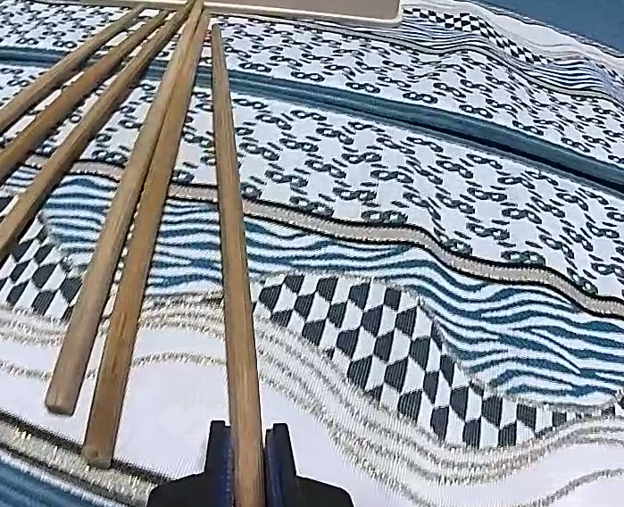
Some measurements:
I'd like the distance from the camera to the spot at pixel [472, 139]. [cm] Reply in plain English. Seen from the camera, the spot at pixel [472, 139] lies at a depth of 22.5 cm.
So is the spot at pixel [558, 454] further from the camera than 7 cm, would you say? yes
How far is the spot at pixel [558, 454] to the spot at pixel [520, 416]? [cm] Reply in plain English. The distance from the spot at pixel [558, 454] to the spot at pixel [520, 416] is 1.6 cm.
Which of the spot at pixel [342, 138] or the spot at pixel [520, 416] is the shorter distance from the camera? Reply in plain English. In this photo, of the spot at pixel [342, 138] and the spot at pixel [520, 416], the one closer to the camera is the spot at pixel [520, 416].
